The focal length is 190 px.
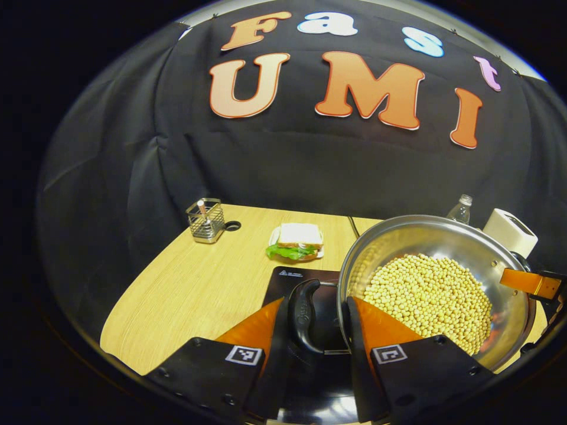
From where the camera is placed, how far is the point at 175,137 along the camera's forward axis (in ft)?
1.99

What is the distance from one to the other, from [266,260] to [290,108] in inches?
20.04

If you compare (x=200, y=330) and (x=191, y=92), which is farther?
(x=191, y=92)

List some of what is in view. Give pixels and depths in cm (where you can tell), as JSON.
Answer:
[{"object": "steel pot", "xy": [410, 227], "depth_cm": 20.2}, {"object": "plate", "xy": [274, 237]}, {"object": "black induction cooktop", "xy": [291, 277], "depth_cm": 31.6}, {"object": "wire holder", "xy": [205, 220]}]

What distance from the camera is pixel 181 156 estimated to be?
2.154 ft

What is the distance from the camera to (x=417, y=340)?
5.2cm

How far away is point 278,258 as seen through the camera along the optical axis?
43.5cm

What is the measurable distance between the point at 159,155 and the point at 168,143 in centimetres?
6.4

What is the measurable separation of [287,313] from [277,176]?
0.58m

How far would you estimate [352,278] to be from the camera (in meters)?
0.15

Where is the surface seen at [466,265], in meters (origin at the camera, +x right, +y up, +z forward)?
(0.258, -0.089, 0.163)

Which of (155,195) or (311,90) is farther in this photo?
(155,195)

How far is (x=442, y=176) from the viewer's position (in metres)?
0.47

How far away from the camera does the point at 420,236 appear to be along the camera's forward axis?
0.665 feet

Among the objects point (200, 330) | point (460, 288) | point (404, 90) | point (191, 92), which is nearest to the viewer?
point (460, 288)

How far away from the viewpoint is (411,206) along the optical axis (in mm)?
570

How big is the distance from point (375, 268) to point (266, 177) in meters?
0.54

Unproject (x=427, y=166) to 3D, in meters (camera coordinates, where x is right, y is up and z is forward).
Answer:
(0.470, 0.181, 0.473)
